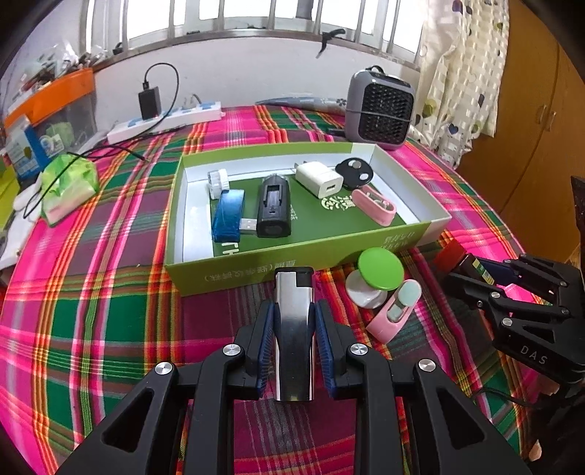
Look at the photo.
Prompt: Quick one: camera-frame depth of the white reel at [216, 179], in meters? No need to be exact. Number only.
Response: 0.19

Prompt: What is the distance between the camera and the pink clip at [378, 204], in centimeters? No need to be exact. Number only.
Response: 21

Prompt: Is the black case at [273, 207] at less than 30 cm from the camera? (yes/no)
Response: Yes

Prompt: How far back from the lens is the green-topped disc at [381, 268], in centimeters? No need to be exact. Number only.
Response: 14

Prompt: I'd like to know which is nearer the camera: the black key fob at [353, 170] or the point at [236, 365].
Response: point at [236, 365]

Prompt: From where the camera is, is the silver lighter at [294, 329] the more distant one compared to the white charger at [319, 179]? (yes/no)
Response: No

